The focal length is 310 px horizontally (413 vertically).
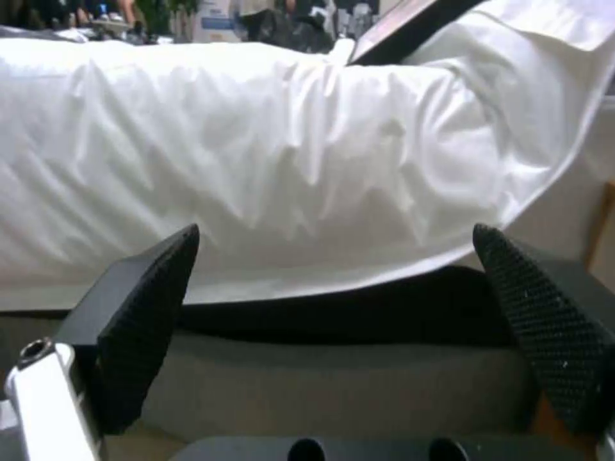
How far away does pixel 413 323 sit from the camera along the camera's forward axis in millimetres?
525

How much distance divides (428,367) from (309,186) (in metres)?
0.323

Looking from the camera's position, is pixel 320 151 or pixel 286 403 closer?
pixel 320 151

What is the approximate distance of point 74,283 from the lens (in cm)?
45.3

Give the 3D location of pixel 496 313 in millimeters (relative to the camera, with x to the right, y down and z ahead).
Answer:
(306, 101, 511)

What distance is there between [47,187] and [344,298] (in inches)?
17.47

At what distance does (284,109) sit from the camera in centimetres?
41.6

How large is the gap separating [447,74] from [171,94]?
0.376 m

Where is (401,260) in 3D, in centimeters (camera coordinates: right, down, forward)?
(11.9, 2.8, 40.6)

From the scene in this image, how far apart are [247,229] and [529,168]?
0.360 meters

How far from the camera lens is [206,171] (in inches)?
16.34

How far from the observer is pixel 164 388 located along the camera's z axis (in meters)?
0.570

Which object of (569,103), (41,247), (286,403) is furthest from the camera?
(286,403)

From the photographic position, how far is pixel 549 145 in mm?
367

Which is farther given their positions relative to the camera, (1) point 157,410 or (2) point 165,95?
(1) point 157,410

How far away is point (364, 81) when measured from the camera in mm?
427

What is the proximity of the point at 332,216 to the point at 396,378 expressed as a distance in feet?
0.863

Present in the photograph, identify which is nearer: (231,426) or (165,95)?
(165,95)

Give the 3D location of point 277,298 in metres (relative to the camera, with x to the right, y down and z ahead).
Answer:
(-0.046, 0.070, 0.438)

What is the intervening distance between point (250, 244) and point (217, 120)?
13.2 cm

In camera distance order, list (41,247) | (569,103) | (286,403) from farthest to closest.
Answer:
(286,403) → (41,247) → (569,103)

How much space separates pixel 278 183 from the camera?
16.39 inches

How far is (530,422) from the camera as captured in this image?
1.943 ft
